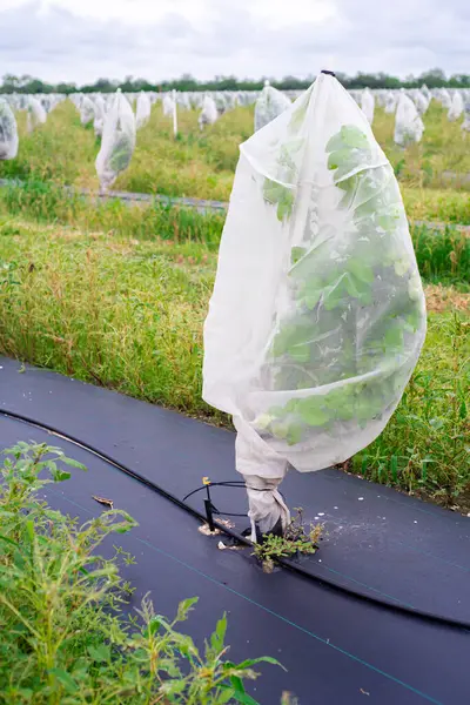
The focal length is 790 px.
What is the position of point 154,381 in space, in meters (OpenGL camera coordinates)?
(-0.46, -0.17, -4.52)

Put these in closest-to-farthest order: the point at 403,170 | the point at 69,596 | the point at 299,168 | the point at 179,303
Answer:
the point at 69,596 < the point at 299,168 < the point at 179,303 < the point at 403,170

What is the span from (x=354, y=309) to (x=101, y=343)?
2651 millimetres

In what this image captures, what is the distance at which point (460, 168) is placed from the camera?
15461 mm

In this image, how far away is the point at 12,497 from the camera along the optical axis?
7.65ft

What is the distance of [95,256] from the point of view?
5453 millimetres

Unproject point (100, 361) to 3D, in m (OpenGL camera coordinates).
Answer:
(-0.84, -0.05, -4.92)

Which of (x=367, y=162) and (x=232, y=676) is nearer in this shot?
(x=232, y=676)

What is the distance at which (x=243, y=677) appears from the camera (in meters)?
2.20

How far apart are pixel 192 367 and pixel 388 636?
2.26 meters

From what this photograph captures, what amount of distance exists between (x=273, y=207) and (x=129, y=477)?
1523 mm

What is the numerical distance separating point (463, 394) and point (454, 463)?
1.15 ft

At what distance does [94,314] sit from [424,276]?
3681 millimetres

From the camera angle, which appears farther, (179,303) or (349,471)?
(179,303)

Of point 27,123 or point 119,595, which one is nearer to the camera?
point 119,595

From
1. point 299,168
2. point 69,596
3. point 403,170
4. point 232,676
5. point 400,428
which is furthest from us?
point 403,170

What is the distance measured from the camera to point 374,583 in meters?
2.71

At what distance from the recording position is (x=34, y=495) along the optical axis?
10.8 ft

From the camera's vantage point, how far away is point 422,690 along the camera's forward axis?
221cm

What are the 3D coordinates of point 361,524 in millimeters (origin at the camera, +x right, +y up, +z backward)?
(495, -675, -3090)

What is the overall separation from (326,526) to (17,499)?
1284 millimetres

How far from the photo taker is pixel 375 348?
2.55 m

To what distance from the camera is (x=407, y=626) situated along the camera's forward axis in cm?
249
